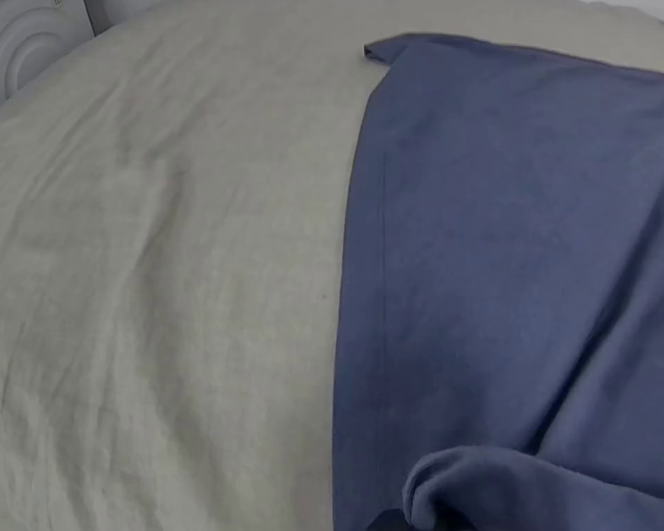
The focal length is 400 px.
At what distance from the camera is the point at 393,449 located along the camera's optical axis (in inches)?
4.93

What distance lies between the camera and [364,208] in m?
0.209

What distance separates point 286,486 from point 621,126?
34.9cm

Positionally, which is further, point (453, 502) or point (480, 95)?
point (480, 95)

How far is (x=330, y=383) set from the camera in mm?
148

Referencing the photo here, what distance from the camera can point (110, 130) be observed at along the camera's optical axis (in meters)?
0.344

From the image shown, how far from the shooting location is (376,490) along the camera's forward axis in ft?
0.383

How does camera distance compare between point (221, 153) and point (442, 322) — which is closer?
point (442, 322)

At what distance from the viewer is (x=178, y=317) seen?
0.180 meters

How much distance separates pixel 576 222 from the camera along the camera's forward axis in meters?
0.187

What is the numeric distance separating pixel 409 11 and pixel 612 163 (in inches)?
15.78

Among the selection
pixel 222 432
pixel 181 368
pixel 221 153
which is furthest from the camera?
pixel 221 153

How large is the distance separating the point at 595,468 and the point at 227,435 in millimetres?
140

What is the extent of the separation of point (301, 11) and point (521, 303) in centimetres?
58.1

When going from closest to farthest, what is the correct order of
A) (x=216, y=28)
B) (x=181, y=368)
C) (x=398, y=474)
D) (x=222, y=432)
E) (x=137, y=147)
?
(x=398, y=474) → (x=222, y=432) → (x=181, y=368) → (x=137, y=147) → (x=216, y=28)

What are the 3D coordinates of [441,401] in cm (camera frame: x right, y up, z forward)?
(3.9, -5.0, 13.4)

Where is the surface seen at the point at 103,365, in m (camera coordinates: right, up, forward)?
(-0.112, -0.042, 0.169)

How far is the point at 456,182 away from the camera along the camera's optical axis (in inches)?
8.55

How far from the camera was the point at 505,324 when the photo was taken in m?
0.150

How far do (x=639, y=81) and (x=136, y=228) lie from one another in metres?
0.496

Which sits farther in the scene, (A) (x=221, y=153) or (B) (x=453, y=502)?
(A) (x=221, y=153)

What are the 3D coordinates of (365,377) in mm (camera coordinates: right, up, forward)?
(12, -42, 146)

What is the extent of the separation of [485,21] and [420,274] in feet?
1.529
